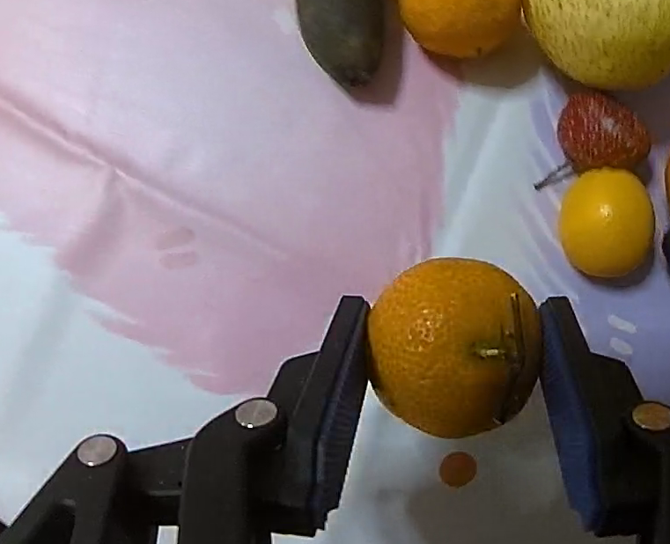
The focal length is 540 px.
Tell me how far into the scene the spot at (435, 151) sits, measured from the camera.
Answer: 17.7cm
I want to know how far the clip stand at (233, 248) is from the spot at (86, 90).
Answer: not in this picture
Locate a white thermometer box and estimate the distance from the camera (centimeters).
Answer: not in frame
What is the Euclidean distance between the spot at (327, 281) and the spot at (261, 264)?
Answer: 2.2cm
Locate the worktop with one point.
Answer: (96, 143)
